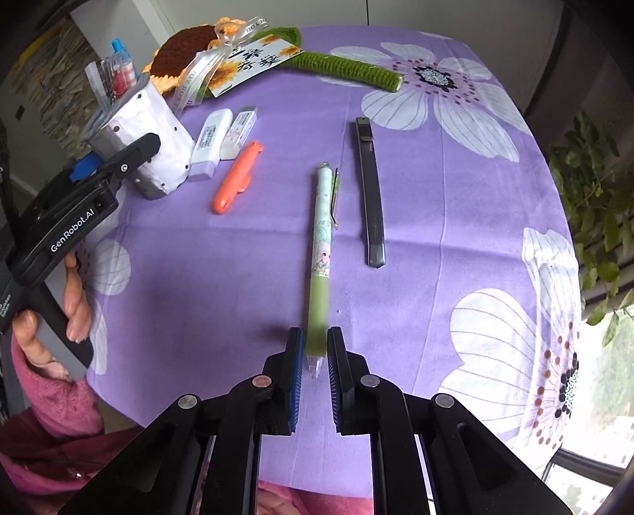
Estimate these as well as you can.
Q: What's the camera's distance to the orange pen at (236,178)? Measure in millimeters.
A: 160 mm or so.
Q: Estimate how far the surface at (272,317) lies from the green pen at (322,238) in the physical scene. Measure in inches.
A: Roughly 2.1 in in a straight line.
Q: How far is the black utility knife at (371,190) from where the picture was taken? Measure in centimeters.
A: Around 14.7 cm.
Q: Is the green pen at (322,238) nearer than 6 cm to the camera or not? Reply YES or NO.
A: NO
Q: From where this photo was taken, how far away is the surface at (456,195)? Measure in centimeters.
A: 14.2 cm.
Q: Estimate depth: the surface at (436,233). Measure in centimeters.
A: I'd say 13.7 cm.
